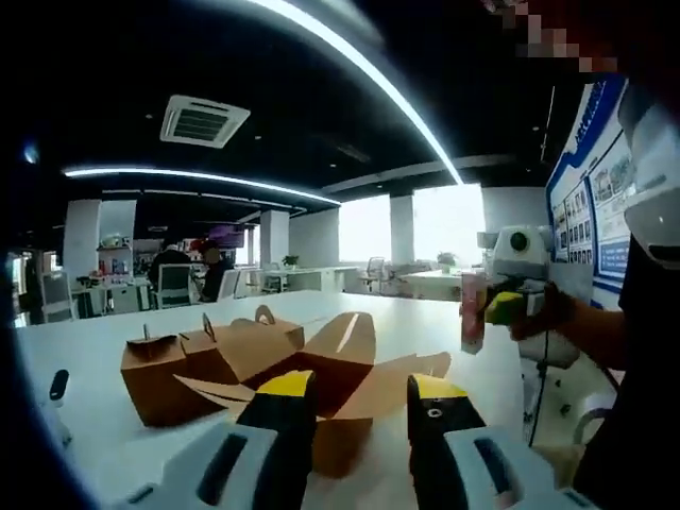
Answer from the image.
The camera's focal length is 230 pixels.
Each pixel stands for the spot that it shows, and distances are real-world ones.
**Question:** How far is the point at x=309, y=275 to the point at x=253, y=157? No need to be exact.
**Answer:** about 243 centimetres

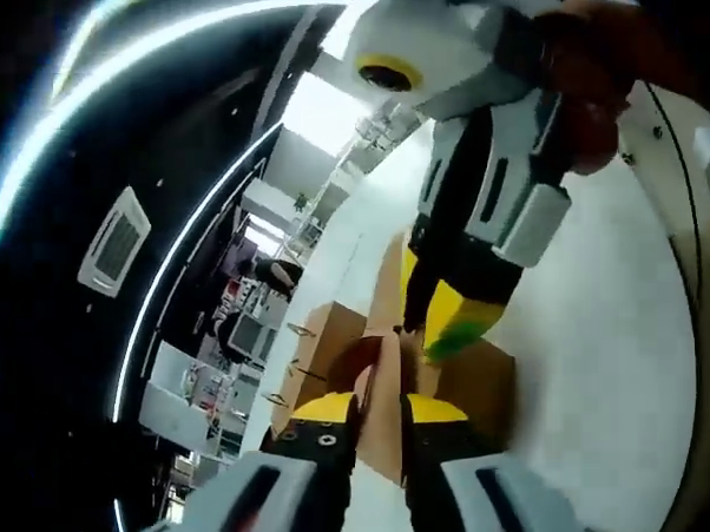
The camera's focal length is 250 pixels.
**Question:** How far is the point at x=264, y=131 to the point at x=277, y=275? No need to be exact.
**Answer:** about 357 centimetres

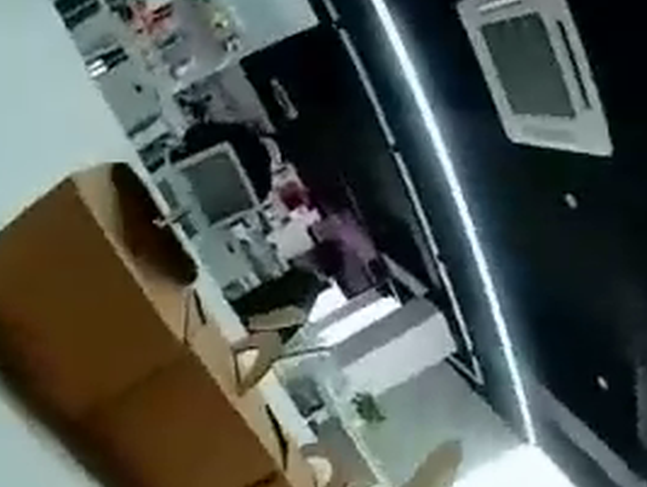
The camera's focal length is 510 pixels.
**Question:** How far is the point at x=636, y=170 to the point at x=534, y=265? No need to be exact.
**Answer:** about 155 centimetres

